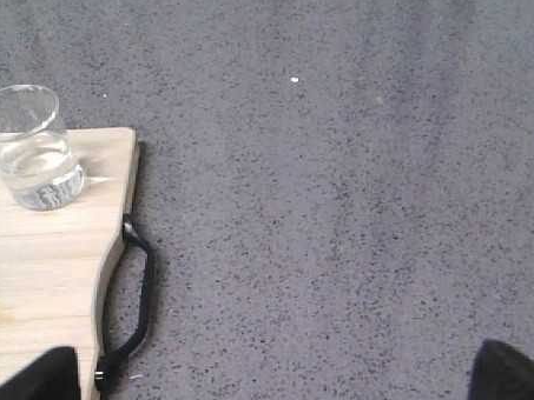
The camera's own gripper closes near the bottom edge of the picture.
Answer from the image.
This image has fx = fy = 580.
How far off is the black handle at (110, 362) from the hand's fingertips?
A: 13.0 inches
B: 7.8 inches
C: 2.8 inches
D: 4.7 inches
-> B
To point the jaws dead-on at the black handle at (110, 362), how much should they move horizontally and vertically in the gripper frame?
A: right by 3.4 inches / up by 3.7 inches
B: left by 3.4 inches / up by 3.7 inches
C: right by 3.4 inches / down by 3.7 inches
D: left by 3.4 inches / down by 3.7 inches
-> D
